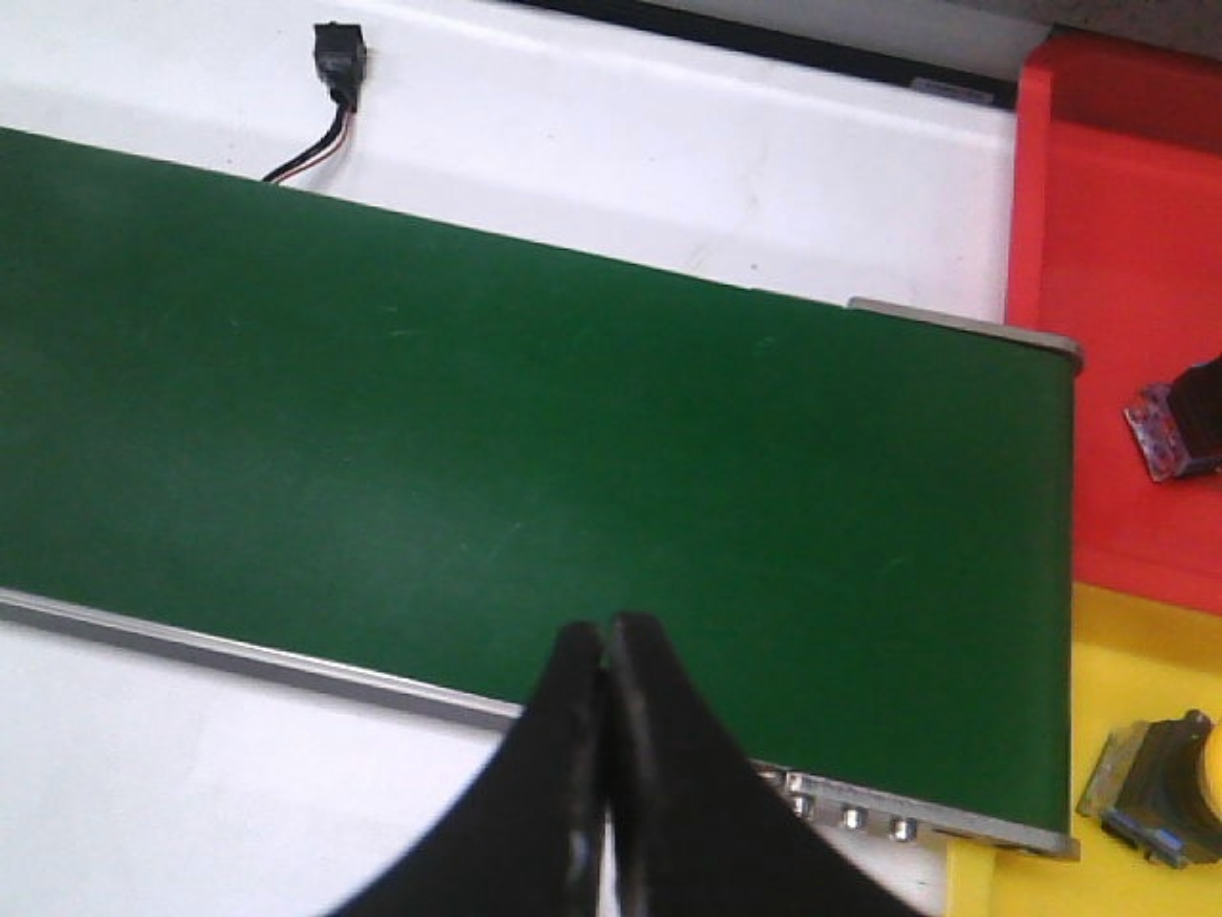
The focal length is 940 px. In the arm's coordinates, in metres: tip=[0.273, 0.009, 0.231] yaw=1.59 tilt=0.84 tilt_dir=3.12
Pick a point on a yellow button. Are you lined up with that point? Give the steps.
Yellow button: at (1213, 768)
Going straight down, the gripper lands at: (605, 822)
Offset right in the picture: about 0.163 m
Offset up in the picture: about 0.012 m
Picture right, in the arm's axes = (cos(yaw), sin(yaw)) = (cos(1.59), sin(1.59)) = (-0.019, 1.000)
Picture up, in the arm's axes = (-sin(yaw), cos(yaw)) = (-1.000, -0.019)
Move = offset right * picture right + offset up * picture up = 0.163 * (-0.019, 1.000) + 0.012 * (-1.000, -0.019) = (-0.015, 0.163) m
Goal = tip + move = (0.273, 0.009) + (-0.015, 0.163) = (0.258, 0.172) m
Distance to move = sqrt((-0.015)^2 + 0.163^2) = 0.164 m
Lined up (within 0.02 m)? 0.164 >= 0.02, so no
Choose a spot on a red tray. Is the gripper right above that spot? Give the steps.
Red tray: at (1117, 232)
Going straight down, the gripper lands at: (605, 822)
Offset right in the picture: about 0.229 m
Offset up in the picture: about 0.243 m
Picture right, in the arm's axes = (cos(yaw), sin(yaw)) = (cos(1.59), sin(1.59)) = (-0.019, 1.000)
Picture up, in the arm's axes = (-sin(yaw), cos(yaw)) = (-1.000, -0.019)
Move = offset right * picture right + offset up * picture up = 0.229 * (-0.019, 1.000) + 0.243 * (-1.000, -0.019) = (-0.247, 0.224) m
Goal = tip + move = (0.273, 0.009) + (-0.247, 0.224) = (0.026, 0.233) m
Distance to move = sqrt((-0.247)^2 + 0.224^2) = 0.333 m
Lined up (within 0.02 m)? 0.333 >= 0.02, so no
